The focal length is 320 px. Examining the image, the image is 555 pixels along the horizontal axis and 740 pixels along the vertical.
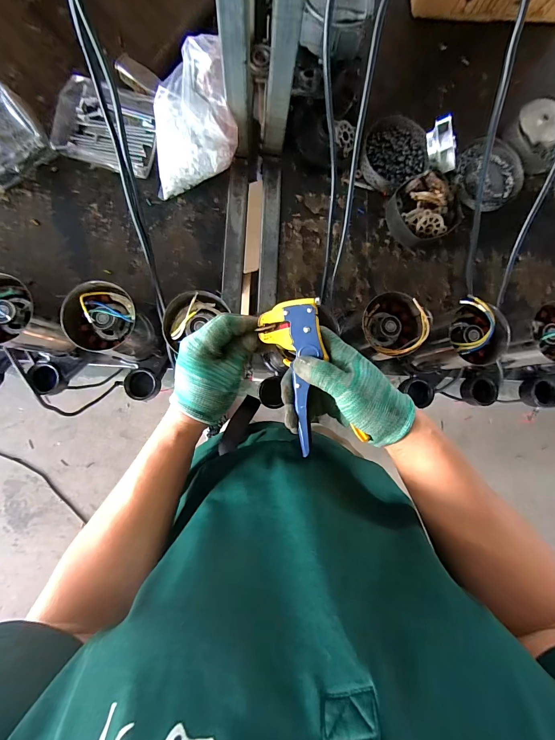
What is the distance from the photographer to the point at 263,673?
0.552 feet

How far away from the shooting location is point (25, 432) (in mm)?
1281

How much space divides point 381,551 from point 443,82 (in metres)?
0.869

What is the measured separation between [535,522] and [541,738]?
176.7 cm

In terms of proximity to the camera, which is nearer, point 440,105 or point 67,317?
point 67,317

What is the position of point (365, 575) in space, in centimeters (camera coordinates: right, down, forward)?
(6.1, 14.2, 22.1)

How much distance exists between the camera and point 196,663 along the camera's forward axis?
0.566ft

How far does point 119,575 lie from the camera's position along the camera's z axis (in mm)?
316

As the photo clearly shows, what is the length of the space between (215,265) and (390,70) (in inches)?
19.82

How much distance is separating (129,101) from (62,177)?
0.184 meters

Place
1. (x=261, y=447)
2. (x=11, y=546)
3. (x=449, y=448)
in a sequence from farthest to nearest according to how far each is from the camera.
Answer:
(x=11, y=546), (x=261, y=447), (x=449, y=448)

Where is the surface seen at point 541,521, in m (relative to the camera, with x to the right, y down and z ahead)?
(1.203, 0.688, 1.453)

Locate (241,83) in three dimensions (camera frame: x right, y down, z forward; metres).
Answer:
(-0.052, -0.413, 0.461)

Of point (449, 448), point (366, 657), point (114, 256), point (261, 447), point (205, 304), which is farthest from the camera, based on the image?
point (114, 256)

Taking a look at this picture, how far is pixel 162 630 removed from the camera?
0.190m

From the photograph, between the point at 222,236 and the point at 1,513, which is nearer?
the point at 222,236

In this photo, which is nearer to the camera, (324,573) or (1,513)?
(324,573)

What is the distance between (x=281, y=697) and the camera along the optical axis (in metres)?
0.158

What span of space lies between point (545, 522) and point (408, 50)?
1.822 metres

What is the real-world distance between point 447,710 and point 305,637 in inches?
2.84

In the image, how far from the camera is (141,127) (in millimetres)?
606

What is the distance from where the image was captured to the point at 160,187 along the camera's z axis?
59.9 centimetres

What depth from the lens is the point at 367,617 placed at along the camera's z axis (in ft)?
0.612
